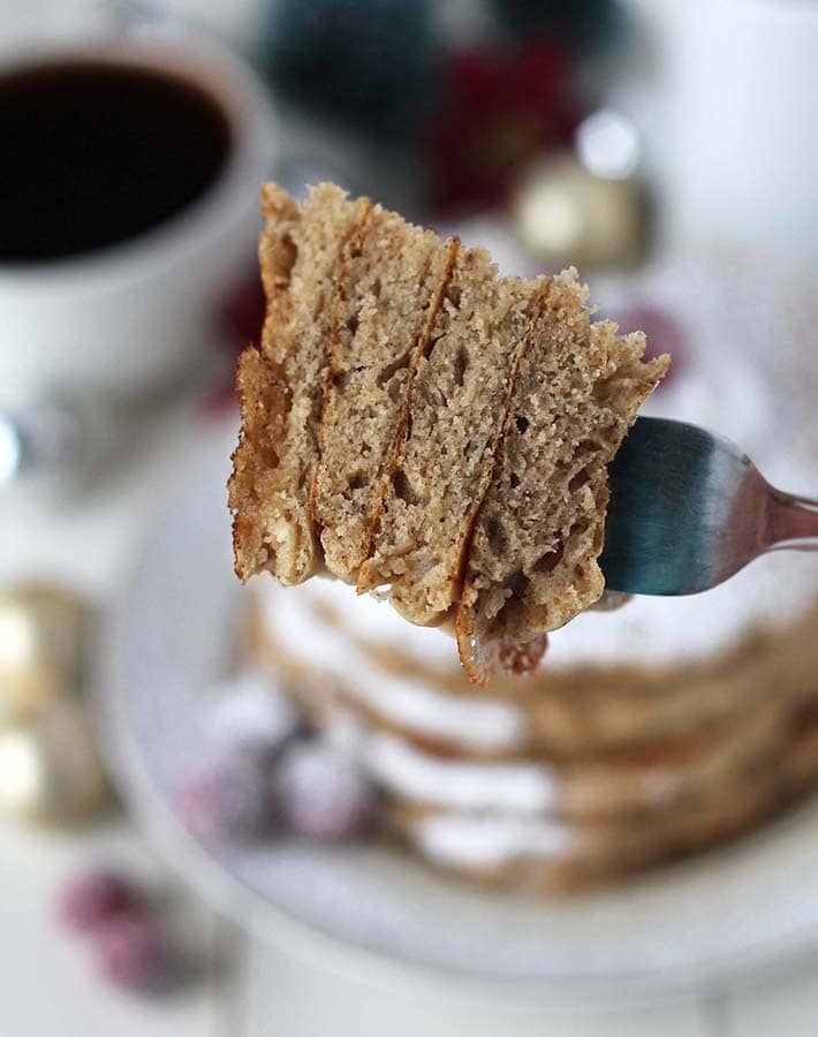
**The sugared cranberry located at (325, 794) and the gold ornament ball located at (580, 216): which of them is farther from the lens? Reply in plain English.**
I'd go with the gold ornament ball.

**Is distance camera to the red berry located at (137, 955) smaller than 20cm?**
no

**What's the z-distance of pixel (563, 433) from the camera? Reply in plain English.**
Pixel (563, 433) sits about 24.1cm away.

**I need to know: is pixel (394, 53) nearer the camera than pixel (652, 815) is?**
no

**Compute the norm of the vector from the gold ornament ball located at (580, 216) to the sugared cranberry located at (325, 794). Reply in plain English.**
Roughly 13.5cm in a straight line.

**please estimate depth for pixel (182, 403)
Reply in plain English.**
42.9cm.

